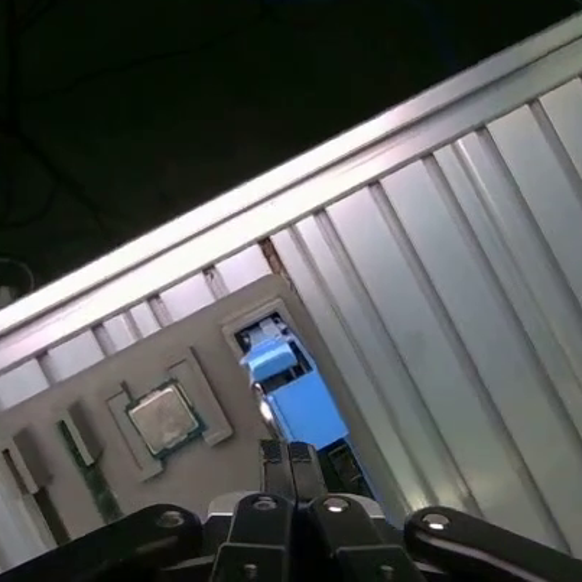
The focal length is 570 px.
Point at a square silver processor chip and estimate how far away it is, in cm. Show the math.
Location: (165, 419)
Opposite edges: (149, 395), (179, 444)
Apparent size = √((179 − 149)² + (444 − 395)²) = 57 px
Real size ≈ 3.5 cm
Depth = focal length × real size ÷ apparent size = 570 × 3.5 ÷ 57 = 35.0 cm
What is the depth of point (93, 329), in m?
0.366
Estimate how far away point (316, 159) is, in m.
0.369
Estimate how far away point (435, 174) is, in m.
0.372
